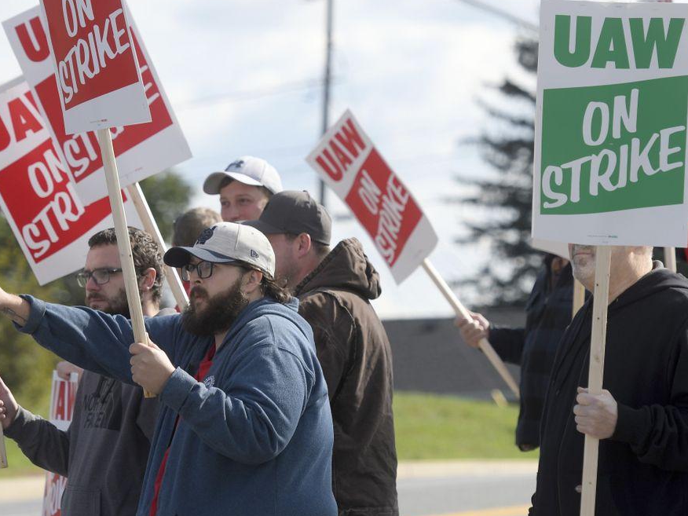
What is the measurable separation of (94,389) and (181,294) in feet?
3.40

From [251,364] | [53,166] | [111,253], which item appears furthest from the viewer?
[53,166]

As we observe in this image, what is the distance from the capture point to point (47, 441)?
349 inches

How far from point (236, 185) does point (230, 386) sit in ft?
15.1

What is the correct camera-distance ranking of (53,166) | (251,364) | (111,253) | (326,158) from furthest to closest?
(326,158)
(53,166)
(111,253)
(251,364)

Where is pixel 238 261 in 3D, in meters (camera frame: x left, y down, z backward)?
(0.31, 0.01, -7.19)

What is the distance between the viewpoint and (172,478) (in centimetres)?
672

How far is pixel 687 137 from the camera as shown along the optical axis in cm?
734

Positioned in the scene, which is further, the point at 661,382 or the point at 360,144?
the point at 360,144

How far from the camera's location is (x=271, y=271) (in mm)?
7398

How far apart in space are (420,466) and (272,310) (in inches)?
921

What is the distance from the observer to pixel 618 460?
7.08 metres

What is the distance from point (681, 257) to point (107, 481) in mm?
6307

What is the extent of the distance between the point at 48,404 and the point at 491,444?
6447 millimetres

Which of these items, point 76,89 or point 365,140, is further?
point 365,140

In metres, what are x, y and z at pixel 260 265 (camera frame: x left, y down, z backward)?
(0.25, 0.02, -7.27)

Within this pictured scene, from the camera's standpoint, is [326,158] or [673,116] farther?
[326,158]

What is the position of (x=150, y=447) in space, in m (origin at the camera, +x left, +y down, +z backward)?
(0.61, 0.59, -7.64)

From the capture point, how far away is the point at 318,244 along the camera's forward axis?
9093mm

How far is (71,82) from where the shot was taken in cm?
774

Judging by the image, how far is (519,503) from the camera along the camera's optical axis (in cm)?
2305

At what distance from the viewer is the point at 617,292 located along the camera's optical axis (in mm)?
7515

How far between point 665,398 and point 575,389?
45cm
